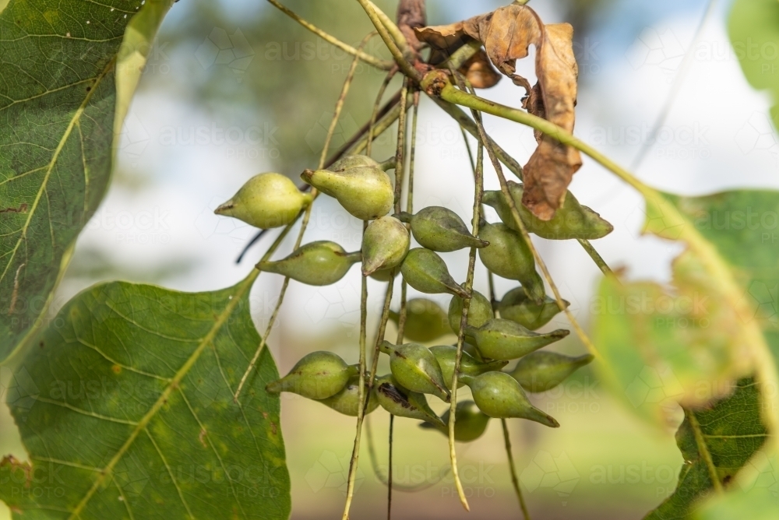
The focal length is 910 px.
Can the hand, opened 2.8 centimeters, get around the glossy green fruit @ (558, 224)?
Yes.
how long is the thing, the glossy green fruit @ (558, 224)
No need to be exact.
4 centimeters.
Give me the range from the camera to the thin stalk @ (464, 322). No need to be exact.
27 centimeters.
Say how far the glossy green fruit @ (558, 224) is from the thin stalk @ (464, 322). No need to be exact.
4 centimeters.
